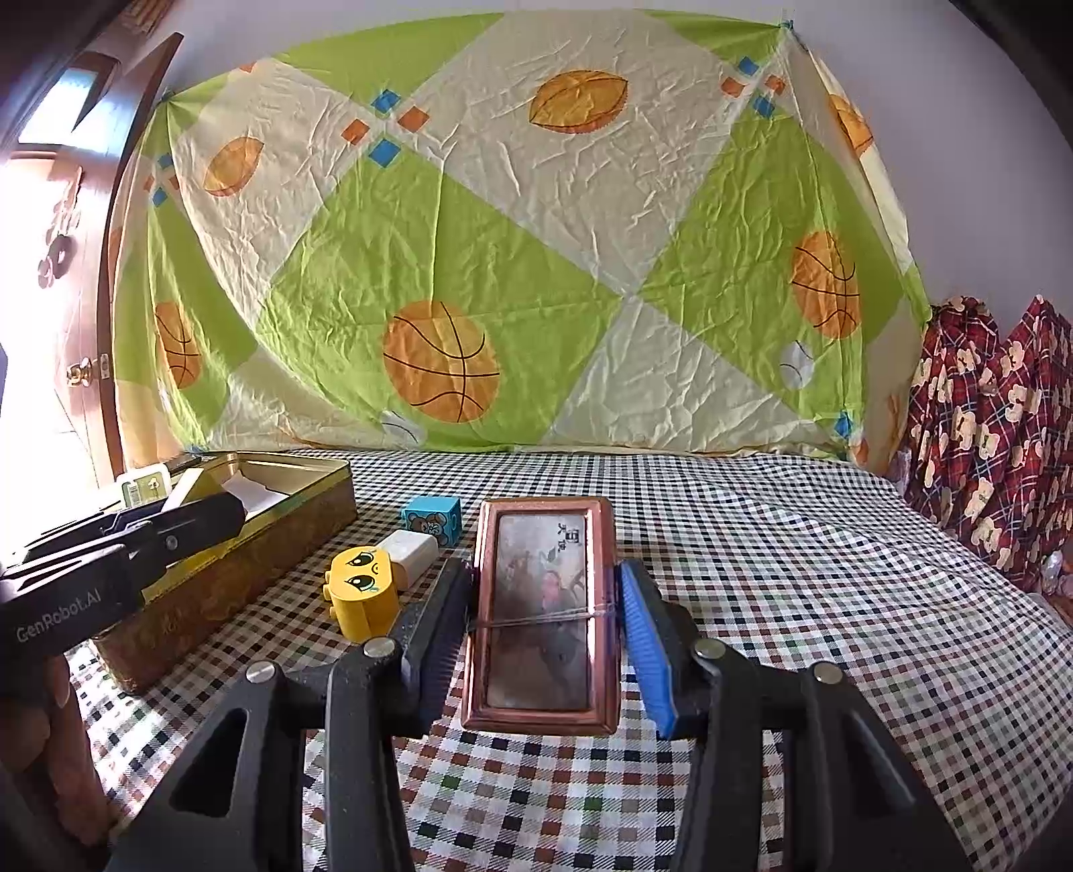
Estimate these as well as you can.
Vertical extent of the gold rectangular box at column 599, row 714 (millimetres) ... 103
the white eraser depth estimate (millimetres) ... 260
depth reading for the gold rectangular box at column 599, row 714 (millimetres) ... 91
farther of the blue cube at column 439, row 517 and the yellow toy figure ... blue cube
